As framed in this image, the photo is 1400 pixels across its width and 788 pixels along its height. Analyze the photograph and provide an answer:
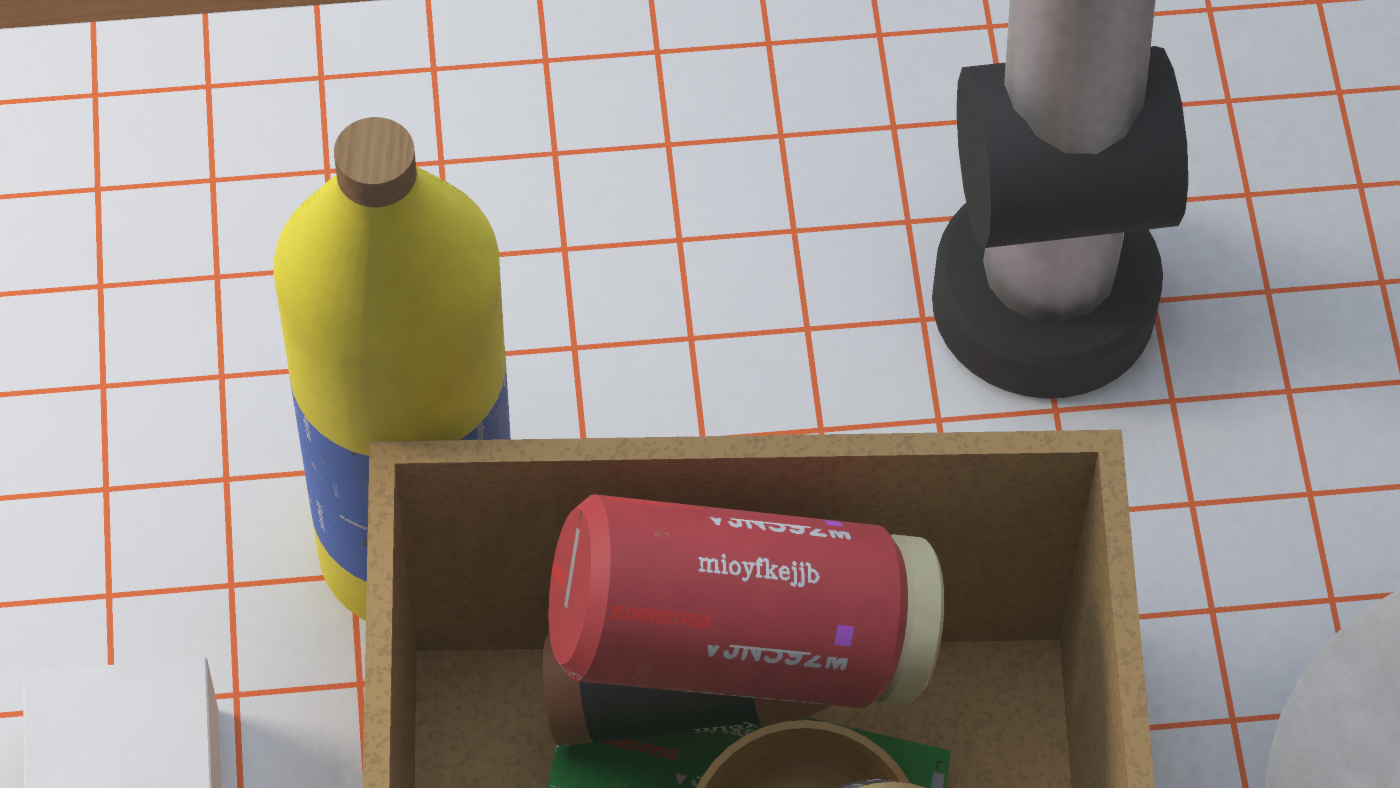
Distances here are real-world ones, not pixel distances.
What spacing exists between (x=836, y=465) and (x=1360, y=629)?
10.74 inches

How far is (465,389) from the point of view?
1.516m

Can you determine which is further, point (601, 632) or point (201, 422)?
point (201, 422)

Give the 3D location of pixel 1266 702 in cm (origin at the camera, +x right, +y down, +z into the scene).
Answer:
(24.5, 13.4, 166.2)

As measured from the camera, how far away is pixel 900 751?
162.7 centimetres

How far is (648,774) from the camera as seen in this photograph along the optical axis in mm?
1595

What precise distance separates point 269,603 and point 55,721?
126 mm

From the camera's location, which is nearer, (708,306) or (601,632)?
(601,632)

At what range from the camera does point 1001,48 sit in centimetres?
183.5

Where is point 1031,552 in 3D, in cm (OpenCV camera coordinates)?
(13.8, 6.6, 160.1)

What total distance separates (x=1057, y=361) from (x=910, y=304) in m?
0.086

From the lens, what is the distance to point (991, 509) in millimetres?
1568

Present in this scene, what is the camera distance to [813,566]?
1482 mm

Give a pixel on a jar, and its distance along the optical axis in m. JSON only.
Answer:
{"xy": [744, 604], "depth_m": 1.469}

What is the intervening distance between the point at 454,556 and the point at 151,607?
0.166 metres

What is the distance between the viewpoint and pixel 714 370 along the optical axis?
5.718ft

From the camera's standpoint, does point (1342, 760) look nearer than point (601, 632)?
No

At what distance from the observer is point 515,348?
68.79 inches
